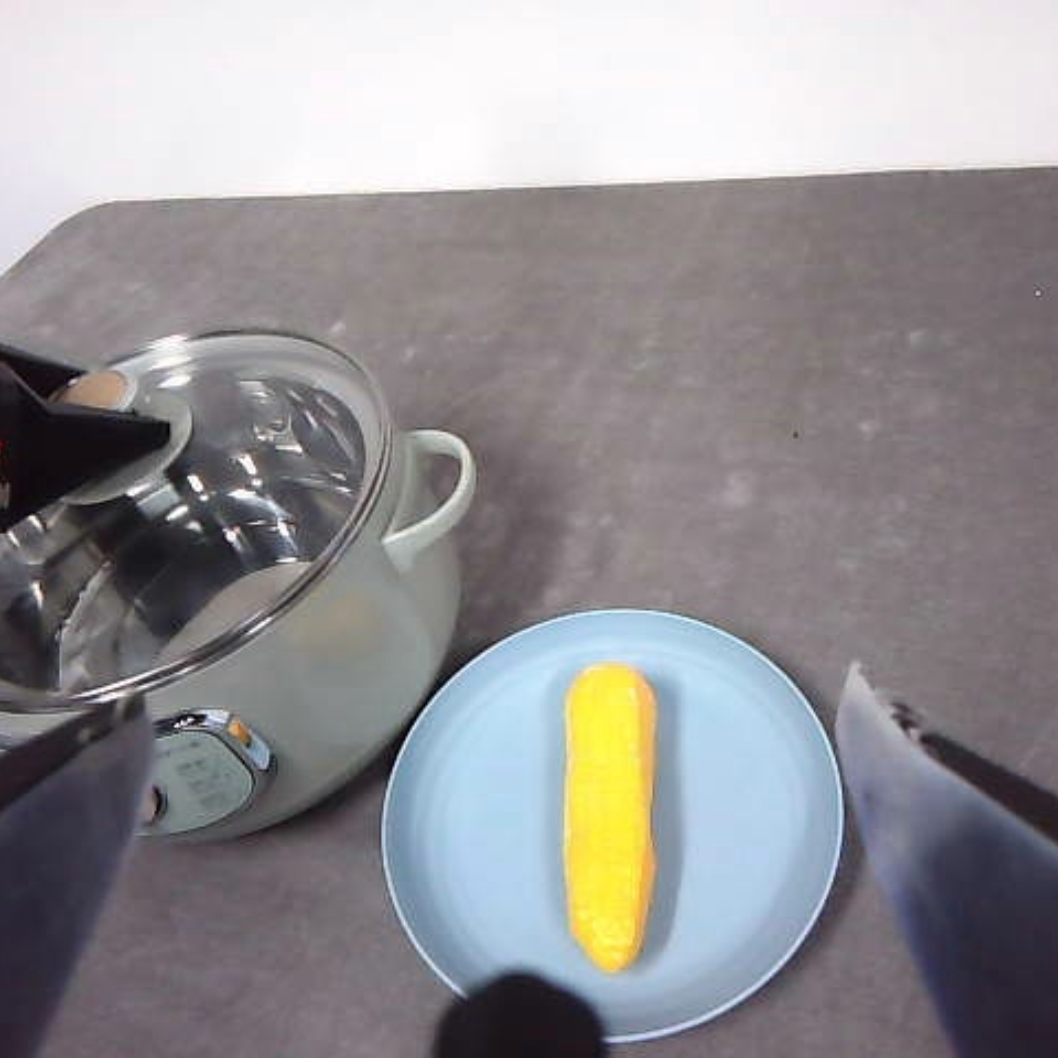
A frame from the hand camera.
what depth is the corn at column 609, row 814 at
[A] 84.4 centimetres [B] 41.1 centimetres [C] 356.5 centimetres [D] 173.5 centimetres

B

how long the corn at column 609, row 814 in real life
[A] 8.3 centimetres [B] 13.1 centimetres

B

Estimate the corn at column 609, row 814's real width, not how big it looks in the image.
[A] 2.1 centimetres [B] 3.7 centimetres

B

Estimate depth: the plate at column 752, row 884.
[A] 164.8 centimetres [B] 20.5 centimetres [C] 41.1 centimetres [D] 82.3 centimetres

C

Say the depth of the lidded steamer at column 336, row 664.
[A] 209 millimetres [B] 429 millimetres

B

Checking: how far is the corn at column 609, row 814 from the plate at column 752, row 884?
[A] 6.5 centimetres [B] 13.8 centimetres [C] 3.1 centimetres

A

